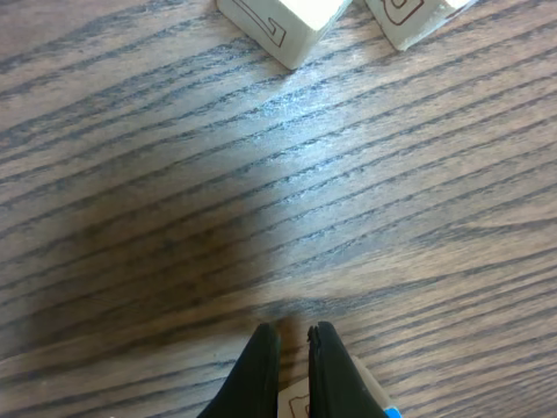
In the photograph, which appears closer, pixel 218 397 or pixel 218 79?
pixel 218 397

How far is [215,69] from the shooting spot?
110 mm

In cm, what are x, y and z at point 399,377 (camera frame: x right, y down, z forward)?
(4.0, 5.5, 12.2)

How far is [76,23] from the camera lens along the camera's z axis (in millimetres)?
105

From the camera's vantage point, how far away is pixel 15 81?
103mm

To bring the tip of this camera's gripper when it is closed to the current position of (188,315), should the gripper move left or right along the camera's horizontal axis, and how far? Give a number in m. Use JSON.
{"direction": "left", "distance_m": 0.028}

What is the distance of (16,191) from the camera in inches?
4.11

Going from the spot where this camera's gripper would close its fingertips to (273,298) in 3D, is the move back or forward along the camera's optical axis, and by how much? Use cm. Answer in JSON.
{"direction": "forward", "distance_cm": 2.0}

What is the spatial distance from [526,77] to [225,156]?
0.103m

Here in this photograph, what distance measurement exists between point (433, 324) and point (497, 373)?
31 mm

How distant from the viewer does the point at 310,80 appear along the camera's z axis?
0.372ft

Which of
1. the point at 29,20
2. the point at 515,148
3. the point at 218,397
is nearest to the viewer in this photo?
the point at 218,397

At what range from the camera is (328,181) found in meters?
0.116

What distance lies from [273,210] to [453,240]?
0.060 meters

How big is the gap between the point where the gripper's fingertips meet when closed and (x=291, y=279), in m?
0.024

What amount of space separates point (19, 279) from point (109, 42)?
0.231 feet

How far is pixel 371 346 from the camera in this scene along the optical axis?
0.394ft

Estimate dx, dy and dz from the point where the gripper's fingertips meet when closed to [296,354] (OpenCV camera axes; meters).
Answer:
(0.004, 0.011, 0.022)

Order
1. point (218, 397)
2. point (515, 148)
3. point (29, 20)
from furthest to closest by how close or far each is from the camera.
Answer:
point (515, 148)
point (29, 20)
point (218, 397)

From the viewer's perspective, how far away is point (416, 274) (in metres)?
0.121

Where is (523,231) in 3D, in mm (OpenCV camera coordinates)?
(84, 8, 125)

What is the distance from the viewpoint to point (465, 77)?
0.120 meters

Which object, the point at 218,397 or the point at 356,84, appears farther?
the point at 356,84

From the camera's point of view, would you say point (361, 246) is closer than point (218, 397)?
No

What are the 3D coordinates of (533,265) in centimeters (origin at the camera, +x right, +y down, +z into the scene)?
(8.8, 1.9, 12.6)

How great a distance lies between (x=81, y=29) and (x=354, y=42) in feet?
0.256
